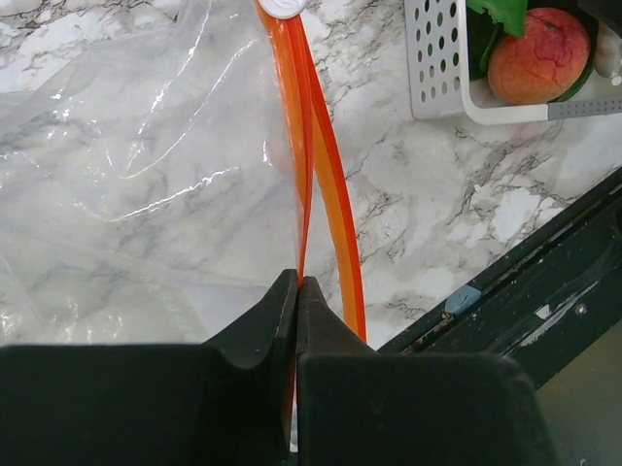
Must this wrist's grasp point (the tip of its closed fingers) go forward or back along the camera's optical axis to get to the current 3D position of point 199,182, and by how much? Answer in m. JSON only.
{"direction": "forward", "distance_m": 0.135}

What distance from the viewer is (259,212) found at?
298mm

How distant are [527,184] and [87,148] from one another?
37.0cm

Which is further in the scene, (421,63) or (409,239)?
(409,239)

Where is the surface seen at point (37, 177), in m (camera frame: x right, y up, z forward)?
(-0.189, 0.041, 0.257)

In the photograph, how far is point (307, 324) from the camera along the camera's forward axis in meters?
0.091

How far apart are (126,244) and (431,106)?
0.807ft

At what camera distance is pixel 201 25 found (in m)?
0.268

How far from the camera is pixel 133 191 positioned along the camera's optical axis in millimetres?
274

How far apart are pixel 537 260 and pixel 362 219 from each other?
0.640 ft

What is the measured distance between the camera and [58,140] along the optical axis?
25.7 centimetres

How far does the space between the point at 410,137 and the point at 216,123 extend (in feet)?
0.520

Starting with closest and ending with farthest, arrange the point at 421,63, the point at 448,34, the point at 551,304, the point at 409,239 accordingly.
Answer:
the point at 448,34 → the point at 421,63 → the point at 409,239 → the point at 551,304

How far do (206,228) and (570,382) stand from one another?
412 mm

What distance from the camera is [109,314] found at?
0.926 feet

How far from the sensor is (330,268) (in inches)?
12.62

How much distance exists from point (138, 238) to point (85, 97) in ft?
0.336

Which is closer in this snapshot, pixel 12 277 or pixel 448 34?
pixel 448 34

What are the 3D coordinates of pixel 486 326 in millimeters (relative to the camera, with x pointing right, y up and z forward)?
(170, -88, 372)

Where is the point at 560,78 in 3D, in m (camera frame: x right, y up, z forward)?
(0.170, 0.110, 0.259)

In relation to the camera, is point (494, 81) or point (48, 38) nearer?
point (48, 38)

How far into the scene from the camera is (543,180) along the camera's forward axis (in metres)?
0.359

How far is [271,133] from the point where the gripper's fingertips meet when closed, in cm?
17.5

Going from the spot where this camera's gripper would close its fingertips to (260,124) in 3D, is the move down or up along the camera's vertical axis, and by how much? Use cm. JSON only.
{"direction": "up", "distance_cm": 10.4}

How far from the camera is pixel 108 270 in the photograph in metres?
0.278

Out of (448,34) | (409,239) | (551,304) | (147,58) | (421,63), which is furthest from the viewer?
(551,304)

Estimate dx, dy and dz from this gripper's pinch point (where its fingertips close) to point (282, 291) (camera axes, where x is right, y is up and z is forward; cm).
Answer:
(-0.3, 0.2, -3.1)
